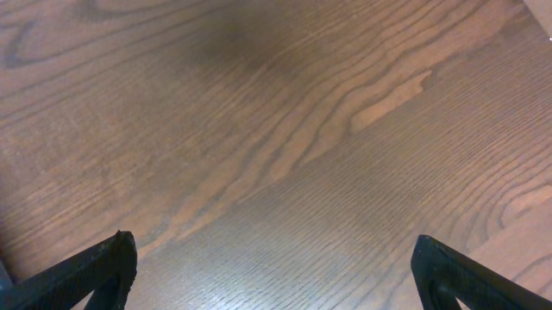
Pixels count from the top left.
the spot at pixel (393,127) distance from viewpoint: 318 millimetres
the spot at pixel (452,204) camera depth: 313 millimetres
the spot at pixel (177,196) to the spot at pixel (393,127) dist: 251 millimetres
